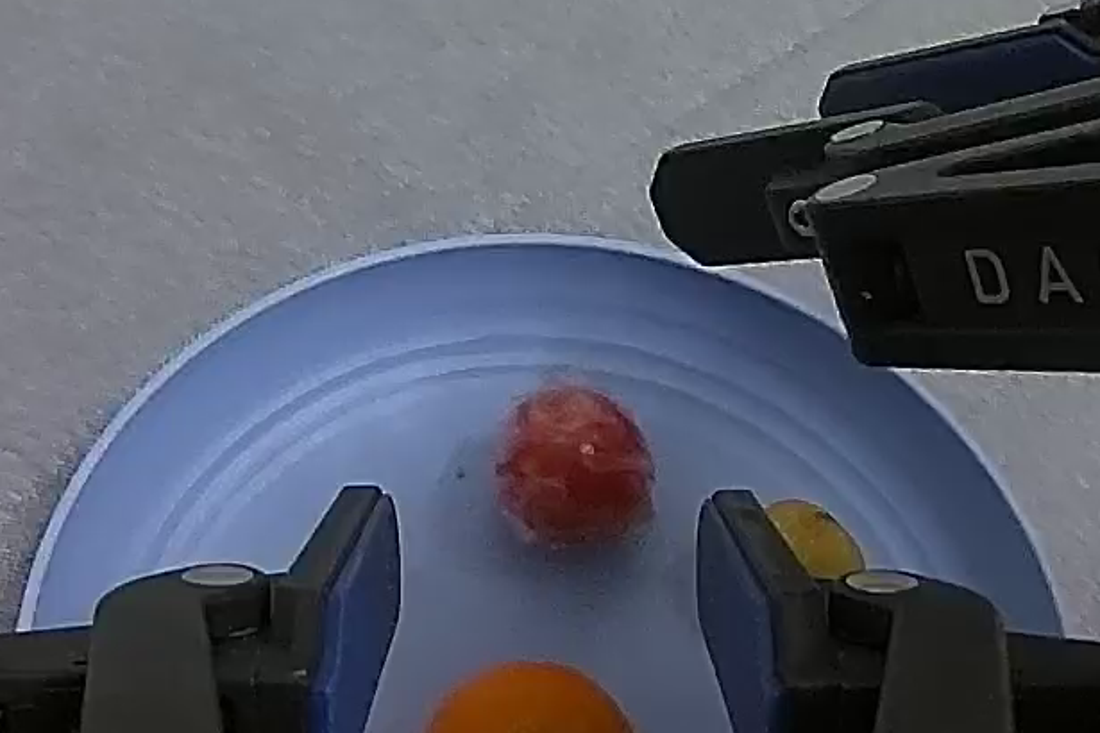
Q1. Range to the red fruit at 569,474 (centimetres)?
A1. Approx. 25.6 centimeters

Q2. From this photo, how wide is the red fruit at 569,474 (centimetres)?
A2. Approx. 3.0 centimeters

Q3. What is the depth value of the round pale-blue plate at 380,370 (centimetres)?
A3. Approx. 27.8 centimeters

